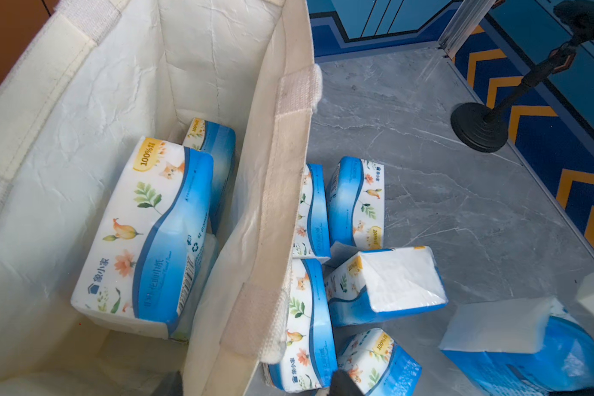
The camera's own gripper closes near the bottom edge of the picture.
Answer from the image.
the canvas bag at <2, 219> lateral offset from the jaws ... Left: 0.154m.
the canvas bag at <2, 219> camera depth ... 0.173m.
sideways offset of the tissues at <141, 238> from fingertips ... Left: 0.084m.
gripper advance needed to reach the tissues at <141, 238> ... 0.115m.
